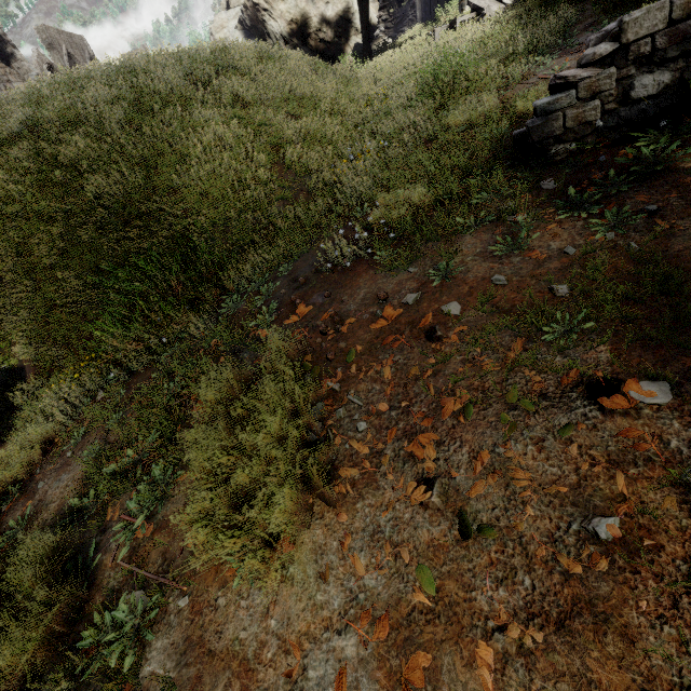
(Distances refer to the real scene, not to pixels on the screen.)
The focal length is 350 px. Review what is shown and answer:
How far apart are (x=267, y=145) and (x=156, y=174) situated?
1499mm

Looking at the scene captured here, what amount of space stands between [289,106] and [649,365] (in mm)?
6299

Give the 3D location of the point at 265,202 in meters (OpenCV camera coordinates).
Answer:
(-0.92, -1.63, 3.95)

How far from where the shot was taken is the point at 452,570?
1.19 m

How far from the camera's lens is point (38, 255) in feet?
15.0

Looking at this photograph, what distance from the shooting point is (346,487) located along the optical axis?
1576mm

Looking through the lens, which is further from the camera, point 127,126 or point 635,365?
point 127,126

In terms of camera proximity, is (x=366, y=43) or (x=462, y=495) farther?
(x=366, y=43)

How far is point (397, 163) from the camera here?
3744 mm

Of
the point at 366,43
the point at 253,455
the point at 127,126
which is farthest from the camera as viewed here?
the point at 366,43

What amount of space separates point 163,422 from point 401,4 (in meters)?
22.7

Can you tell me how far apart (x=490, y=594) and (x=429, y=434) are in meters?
0.60

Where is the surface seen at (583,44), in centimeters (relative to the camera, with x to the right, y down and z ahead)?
(271, -343, 394)

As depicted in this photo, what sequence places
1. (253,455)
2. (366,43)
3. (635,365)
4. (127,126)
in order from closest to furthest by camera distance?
(635,365) → (253,455) → (127,126) → (366,43)

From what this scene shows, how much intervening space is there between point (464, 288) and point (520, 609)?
1550mm

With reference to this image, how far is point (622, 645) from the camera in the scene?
92 cm

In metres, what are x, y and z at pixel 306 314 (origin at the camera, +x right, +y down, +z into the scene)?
(-0.31, -0.24, 2.70)

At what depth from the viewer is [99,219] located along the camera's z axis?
13.6 feet

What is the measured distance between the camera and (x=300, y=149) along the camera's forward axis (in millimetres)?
4652

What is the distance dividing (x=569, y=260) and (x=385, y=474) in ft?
4.90

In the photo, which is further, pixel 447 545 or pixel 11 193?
pixel 11 193

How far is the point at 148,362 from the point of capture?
340cm

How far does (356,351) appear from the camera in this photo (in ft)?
7.03
